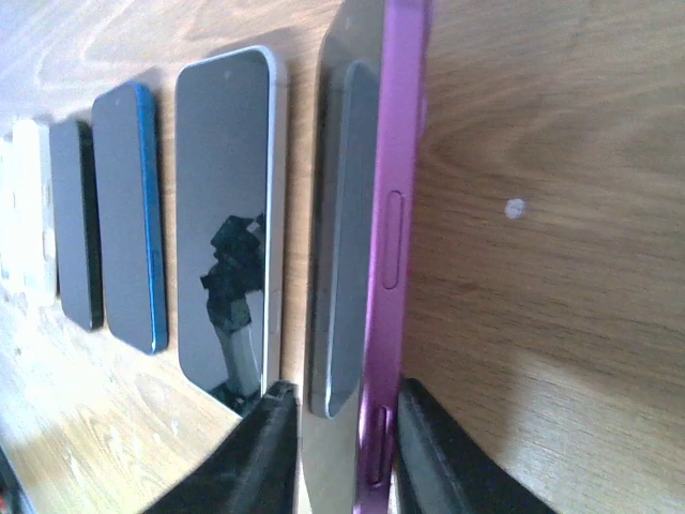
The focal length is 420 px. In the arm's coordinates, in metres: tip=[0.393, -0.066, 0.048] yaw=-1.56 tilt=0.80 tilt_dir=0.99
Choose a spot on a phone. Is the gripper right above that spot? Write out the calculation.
Phone: at (124, 141)
Going straight down, the gripper lands at: (427, 365)
Error right in the image ≈ -0.176 m
Error up in the image ≈ 0.092 m
Image right, in the arm's axes = (cos(yaw), sin(yaw)) = (cos(-1.56), sin(-1.56)) = (0.011, -1.000)
Image up, in the arm's axes = (-sin(yaw), cos(yaw)) = (1.000, 0.011)
Move = error right × image right + error up × image up = -0.176 × (0.011, -1.000) + 0.092 × (1.000, 0.011) = (0.090, 0.177) m
New position = tip + move = (0.393, -0.066) + (0.090, 0.177) = (0.483, 0.111) m
Distance to move = √(0.090² + 0.177²) = 0.199 m
Lined up (within 0.02 m)? 0.199 ≥ 0.02, so no
